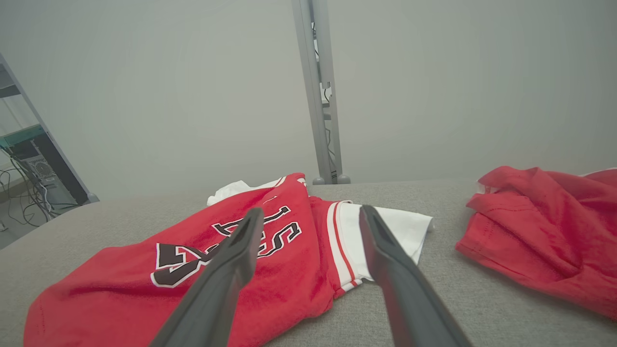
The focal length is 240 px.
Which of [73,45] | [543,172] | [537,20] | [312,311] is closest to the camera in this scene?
[312,311]

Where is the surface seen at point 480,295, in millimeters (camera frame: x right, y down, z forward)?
(148, 106, 195)

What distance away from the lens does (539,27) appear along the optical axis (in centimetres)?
42.5

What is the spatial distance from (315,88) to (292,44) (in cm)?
11.3

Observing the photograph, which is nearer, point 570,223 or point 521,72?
point 570,223

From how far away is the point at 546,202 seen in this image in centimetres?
22.3

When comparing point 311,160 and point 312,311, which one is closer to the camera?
point 312,311

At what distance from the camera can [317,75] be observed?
57.9cm

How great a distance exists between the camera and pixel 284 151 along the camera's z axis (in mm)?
670

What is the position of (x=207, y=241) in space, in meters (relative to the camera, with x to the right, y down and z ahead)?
(-0.127, 0.089, 0.300)

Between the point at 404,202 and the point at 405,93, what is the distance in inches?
12.68

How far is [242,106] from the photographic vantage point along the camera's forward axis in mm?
630

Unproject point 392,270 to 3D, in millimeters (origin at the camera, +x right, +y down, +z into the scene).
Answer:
(26, 31, 73)

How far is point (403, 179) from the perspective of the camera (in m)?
0.632

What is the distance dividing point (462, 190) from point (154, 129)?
30.50 inches

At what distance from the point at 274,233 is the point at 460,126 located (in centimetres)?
51.1

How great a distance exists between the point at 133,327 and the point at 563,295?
354mm

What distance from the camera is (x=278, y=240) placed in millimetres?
257

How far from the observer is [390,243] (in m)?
0.081

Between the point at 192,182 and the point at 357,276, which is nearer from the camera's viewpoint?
the point at 357,276

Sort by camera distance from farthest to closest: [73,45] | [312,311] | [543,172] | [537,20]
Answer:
[73,45]
[537,20]
[543,172]
[312,311]

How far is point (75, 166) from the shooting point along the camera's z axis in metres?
0.781

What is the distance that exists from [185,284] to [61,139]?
884 mm
